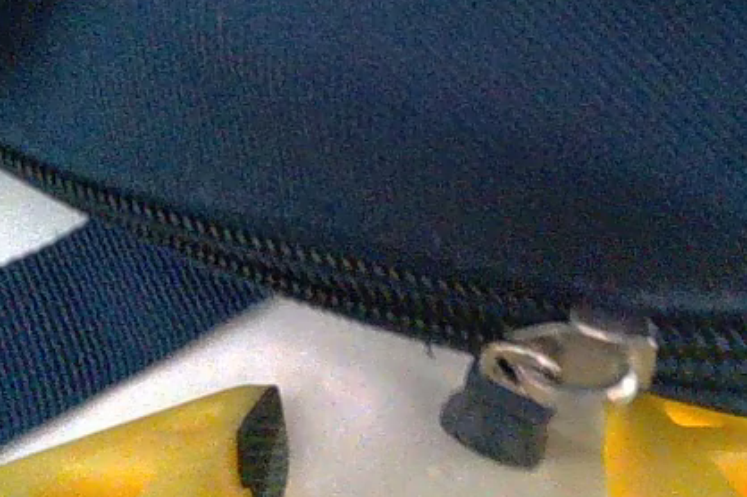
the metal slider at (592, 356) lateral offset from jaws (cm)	right: 1.6
